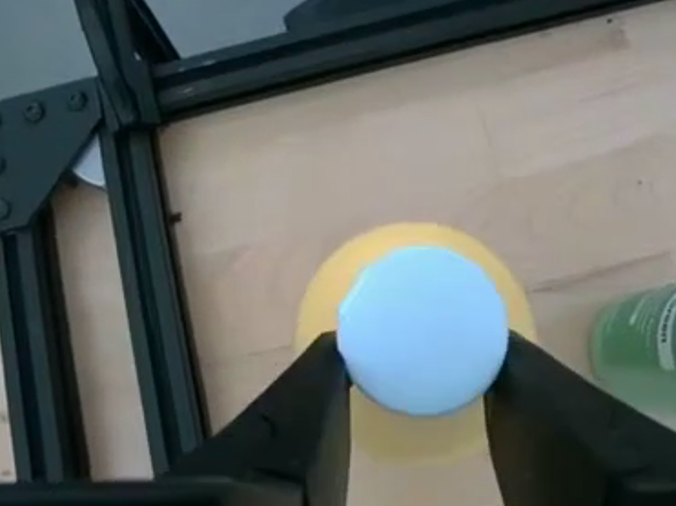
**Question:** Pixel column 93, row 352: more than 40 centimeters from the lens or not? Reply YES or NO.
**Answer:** NO

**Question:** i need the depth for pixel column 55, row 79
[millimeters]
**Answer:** 1267 millimeters

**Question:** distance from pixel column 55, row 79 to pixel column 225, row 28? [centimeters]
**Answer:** 38.0 centimeters

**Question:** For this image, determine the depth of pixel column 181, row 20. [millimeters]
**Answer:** 1258 millimeters

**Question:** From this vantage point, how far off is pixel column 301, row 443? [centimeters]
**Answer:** 6.6 centimeters

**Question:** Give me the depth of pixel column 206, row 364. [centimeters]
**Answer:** 25.0 centimeters

